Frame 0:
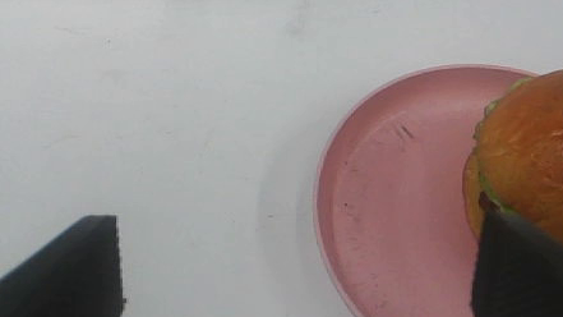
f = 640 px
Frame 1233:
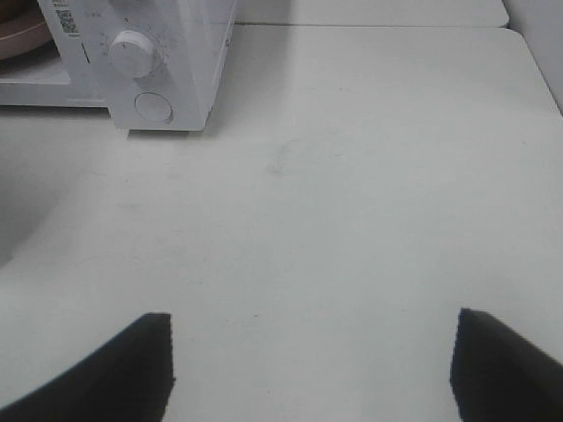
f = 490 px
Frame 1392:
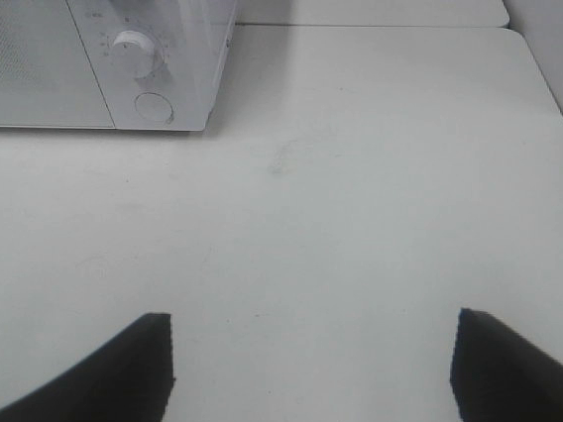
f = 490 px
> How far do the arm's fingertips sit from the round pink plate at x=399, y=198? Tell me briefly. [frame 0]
Around 28.8 cm to the round pink plate at x=399, y=198.
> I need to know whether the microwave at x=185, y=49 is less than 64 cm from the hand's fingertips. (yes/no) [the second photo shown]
Yes.
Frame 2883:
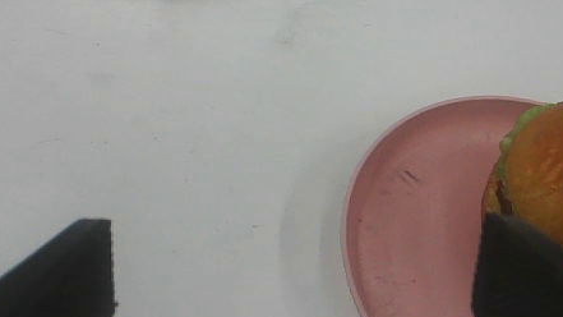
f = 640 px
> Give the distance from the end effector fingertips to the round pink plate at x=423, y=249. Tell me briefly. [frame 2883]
Close to 27.8 cm.
